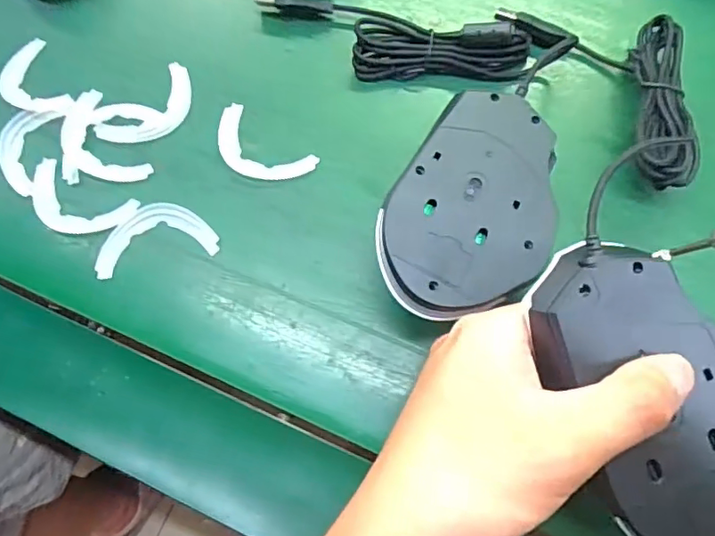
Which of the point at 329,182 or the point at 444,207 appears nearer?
the point at 444,207

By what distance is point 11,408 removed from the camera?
264 millimetres

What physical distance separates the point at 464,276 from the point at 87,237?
7.99 inches

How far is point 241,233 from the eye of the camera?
296 mm

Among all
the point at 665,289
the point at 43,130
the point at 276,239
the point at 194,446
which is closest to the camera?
the point at 665,289

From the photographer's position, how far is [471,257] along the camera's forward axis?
244mm

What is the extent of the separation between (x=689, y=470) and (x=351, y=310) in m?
0.154

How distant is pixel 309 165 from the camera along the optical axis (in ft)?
1.021

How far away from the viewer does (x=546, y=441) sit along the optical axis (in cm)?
18.2

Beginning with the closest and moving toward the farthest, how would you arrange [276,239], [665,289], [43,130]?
[665,289], [276,239], [43,130]

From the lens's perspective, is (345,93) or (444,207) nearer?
(444,207)

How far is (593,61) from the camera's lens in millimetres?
332

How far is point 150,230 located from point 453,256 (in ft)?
0.538

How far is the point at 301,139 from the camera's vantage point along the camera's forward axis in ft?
1.044

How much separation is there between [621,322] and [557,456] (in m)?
0.055

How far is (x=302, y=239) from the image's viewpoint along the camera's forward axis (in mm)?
296

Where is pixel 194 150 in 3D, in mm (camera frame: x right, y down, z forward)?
(-94, -68, 316)

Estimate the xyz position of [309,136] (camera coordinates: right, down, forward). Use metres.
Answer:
(-0.028, -0.076, 0.318)

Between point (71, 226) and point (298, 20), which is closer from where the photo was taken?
point (71, 226)

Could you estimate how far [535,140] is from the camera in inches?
10.46

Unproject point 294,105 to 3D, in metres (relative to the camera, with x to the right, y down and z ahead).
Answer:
(-0.038, -0.096, 0.326)

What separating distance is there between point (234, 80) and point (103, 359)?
179 mm
